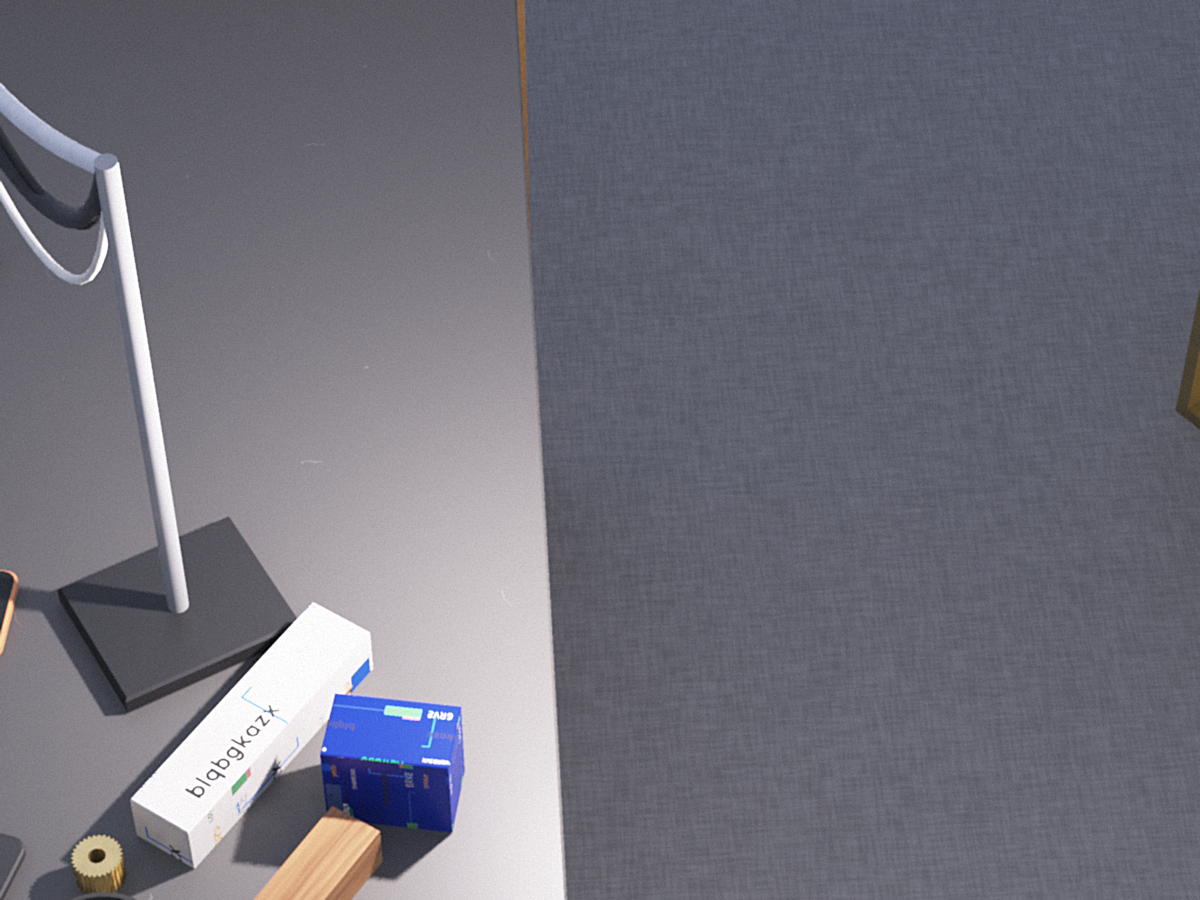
1. How far is the gear at (98,865) from where the picture was taken?
a: 1.90m b: 4.11m c: 2.79m
a
2. Say whether the box at (251,735) sits closer to the lens than point (37,87) does.
a: Yes b: No
a
3. Is the camera closer to point (947,730) than to point (550,872)?
a: No b: Yes
a
4. Which is further into the scene, point (928,371) or point (83,872)?
a: point (928,371) b: point (83,872)
a
